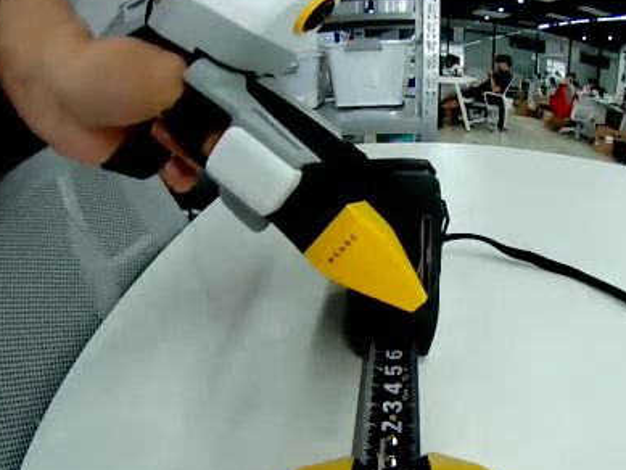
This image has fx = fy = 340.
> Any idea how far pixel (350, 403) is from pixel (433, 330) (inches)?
About 2.1 inches.
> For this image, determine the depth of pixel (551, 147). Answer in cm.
About 314.7 centimeters from the camera.
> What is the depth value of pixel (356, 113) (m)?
I'd estimate 1.101 meters.
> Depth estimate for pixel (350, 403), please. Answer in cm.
14.2 centimeters from the camera.
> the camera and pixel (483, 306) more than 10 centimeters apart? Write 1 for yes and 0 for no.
1
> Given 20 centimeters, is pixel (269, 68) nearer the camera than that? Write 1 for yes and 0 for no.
1
